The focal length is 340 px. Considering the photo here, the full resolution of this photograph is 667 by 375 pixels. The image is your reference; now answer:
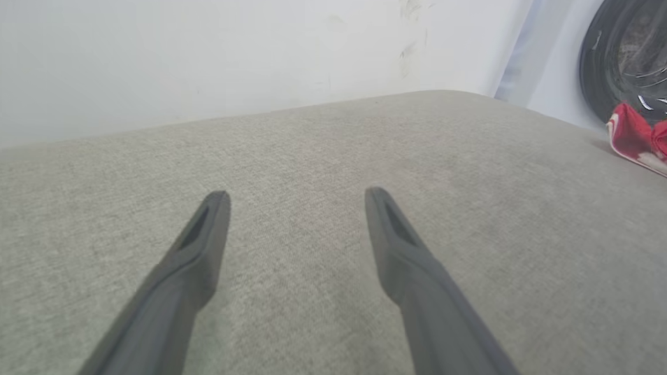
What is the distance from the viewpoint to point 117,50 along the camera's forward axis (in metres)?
0.36

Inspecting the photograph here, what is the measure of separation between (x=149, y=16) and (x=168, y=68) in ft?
0.20

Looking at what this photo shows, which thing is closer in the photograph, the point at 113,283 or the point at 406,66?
the point at 113,283

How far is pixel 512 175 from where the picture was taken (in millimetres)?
258

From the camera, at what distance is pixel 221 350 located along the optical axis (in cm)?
11.0

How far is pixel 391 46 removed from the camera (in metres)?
0.65

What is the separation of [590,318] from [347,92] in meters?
0.54

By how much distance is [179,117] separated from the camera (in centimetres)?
43.9

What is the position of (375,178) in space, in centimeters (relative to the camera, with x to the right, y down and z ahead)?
(2.7, -0.6, 22.1)

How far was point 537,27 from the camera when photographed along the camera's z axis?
3.055 ft

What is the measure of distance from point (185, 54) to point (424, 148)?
12.47 inches

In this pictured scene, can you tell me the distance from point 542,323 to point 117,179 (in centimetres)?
21.5

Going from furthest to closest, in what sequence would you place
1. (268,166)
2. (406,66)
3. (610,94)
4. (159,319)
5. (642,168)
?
(610,94) > (406,66) > (642,168) > (268,166) > (159,319)

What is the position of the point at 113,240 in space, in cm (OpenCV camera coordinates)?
(-9.4, 2.3, 14.1)

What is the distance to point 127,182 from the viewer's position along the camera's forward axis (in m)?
0.18

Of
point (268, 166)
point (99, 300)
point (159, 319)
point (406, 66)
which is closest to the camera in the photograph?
point (159, 319)

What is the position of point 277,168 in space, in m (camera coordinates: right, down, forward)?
(-0.035, -0.012, 0.215)

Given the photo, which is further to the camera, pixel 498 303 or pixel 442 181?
pixel 442 181

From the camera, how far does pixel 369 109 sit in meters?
0.36

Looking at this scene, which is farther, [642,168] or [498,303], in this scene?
[642,168]

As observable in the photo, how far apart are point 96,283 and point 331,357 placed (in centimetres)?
8.9

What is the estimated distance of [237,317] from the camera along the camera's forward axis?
12.1 cm

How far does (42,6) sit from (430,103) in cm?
41.9
